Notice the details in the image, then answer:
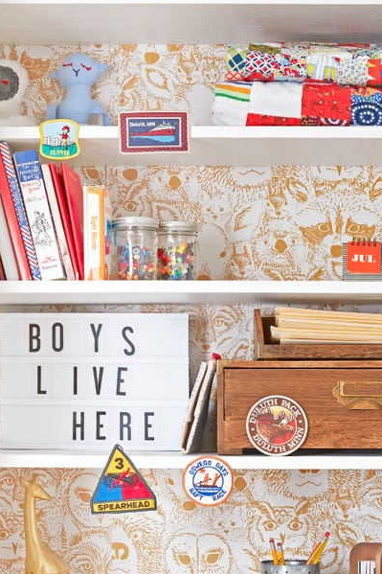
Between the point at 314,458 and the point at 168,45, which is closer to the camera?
the point at 314,458

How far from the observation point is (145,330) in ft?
6.96

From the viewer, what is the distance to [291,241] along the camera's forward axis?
2.22 m

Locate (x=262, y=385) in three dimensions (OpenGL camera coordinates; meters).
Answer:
(0.12, -0.17, -1.95)

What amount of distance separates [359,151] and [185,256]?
36cm

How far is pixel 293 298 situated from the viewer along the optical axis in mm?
2187

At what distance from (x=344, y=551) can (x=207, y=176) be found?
754mm

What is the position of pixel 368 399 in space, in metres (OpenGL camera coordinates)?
(0.30, -0.19, -1.93)

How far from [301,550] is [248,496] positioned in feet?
0.47

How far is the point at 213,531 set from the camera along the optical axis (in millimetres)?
2175

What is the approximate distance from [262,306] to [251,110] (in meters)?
0.39

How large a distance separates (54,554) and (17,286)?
49 centimetres

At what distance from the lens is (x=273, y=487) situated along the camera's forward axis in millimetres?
2178

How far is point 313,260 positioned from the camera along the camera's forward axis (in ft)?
7.27

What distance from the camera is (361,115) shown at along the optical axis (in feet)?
6.54

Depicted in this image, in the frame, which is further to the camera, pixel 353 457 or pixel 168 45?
pixel 168 45

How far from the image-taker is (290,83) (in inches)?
79.9

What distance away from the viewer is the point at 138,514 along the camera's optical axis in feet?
7.14

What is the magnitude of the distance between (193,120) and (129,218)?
0.31 m

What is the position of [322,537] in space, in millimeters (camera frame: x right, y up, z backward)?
(247, -472, -2167)
